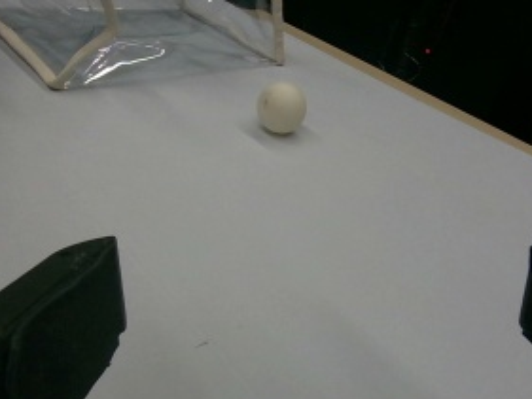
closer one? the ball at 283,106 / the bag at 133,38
the ball
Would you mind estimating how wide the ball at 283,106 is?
around 3.8 cm
